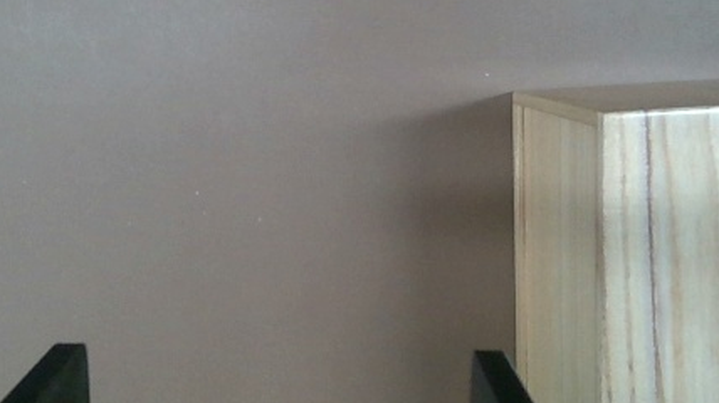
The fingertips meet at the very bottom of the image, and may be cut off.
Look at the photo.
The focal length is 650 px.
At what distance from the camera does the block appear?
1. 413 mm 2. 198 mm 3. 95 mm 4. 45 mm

1.

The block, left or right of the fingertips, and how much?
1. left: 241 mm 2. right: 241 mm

2.

